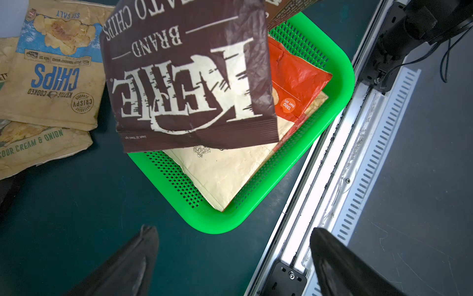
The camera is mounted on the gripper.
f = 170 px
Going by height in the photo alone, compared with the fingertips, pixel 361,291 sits lower.
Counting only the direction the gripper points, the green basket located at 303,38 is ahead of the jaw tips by 29.7 cm.
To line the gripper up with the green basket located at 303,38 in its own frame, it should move 12.9 cm to the right and 11.2 cm up.
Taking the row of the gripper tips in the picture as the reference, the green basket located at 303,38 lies above it.
